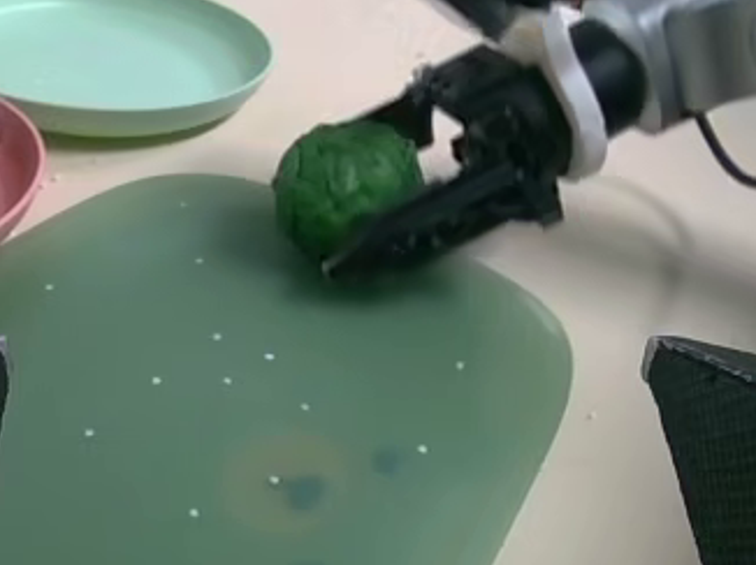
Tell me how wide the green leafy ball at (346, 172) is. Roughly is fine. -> 6 centimeters
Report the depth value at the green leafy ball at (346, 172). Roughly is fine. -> 33 centimeters
